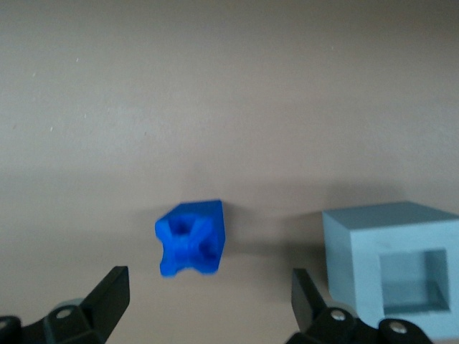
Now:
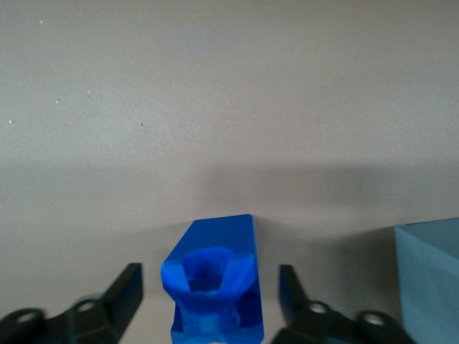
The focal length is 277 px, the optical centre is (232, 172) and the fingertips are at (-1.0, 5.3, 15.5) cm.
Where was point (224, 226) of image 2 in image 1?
[200, 206]
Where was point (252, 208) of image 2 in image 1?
[223, 196]
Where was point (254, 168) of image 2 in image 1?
[225, 167]
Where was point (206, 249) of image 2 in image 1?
[184, 215]
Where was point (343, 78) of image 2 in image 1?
[287, 105]
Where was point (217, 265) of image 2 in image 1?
[190, 224]
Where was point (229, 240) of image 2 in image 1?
[200, 211]
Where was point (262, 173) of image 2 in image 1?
[231, 171]
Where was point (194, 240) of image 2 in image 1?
[177, 210]
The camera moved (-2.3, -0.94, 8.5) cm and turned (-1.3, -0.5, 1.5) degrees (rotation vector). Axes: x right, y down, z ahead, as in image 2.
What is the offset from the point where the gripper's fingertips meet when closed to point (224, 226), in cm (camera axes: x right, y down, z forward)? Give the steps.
Same point in image 1: (200, 206)
Lens distortion: small
With the camera's turn undone = (200, 206) rotated by (1.3, 0.5, -1.5) degrees = (203, 200)
Parallax in y = 200 - 226 = -26 px
Pixels from centre = 200 - 172 = 28 px
Depth = (focal length · move down - pixels from centre · move ahead) / parallax = (277 · (-0.94) - 28 · 8.5) / (-26) = (-260.38 - 238) / (-26) = -498.38 / (-26) = 19.2 cm
Right of the camera = (x - centre x) · depth / focal length = (224 - 232) · 19.2 / 277 = -0.6 cm
Down from the camera = (y - centre y) · depth / focal length = (226 - 172) · 19.2 / 277 = 3.7 cm
Offset = (right, down, depth) - fingertips = (-0.6, 3.7, 19.2) - (-1.0, 5.3, 15.5) = (0.4, -1.6, 3.7) cm
If I closed now, would that point be between the fingertips? no
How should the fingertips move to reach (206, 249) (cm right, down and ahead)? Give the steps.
Same point in image 1: (184, 215)
Lens distortion: small
With the camera's turn undone = (184, 215) rotated by (1.3, 0.5, -1.5) degrees = (188, 210)
Parallax in y = 210 - 249 = -39 px
Pixels from centre = 210 - 172 = 38 px
Depth = (focal length · move down - pixels from centre · move ahead) / parallax = (277 · (-0.94) - 38 · 8.5) / (-39) = (-260.38 - 323) / (-39) = -583.38 / (-39) = 15.0 cm
Right of the camera = (x - centre x) · depth / focal length = (206 - 232) · 15.0 / 277 = -1.4 cm
Down from the camera = (y - centre y) · depth / focal length = (249 - 172) · 15.0 / 277 = 4.2 cm
Offset = (right, down, depth) - fingertips = (-1.4, 4.2, 15.0) - (-1.0, 5.3, 15.5) = (-0.4, -1.1, -0.5) cm
If I closed now, would that point be between the fingertips? maybe
